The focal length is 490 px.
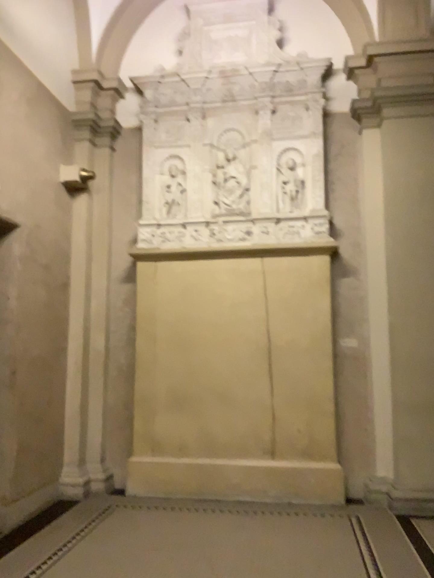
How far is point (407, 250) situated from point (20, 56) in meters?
4.12

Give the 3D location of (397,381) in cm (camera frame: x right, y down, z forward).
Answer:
(178, 93, 482)

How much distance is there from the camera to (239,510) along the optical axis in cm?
463

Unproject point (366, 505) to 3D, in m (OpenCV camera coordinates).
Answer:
(1.43, 2.12, 4.72)

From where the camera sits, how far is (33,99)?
4793mm

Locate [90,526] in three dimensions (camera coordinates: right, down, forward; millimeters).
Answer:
(-1105, 2071, 4223)

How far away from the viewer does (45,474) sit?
4777mm

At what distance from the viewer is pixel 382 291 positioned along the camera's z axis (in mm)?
4965

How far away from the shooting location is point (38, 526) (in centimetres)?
426

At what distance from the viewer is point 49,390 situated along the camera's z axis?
4969mm

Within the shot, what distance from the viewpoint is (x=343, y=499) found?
4957mm

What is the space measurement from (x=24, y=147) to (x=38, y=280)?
1273 millimetres

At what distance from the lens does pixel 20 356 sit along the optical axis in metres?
4.45

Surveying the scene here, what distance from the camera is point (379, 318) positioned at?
4.98 m
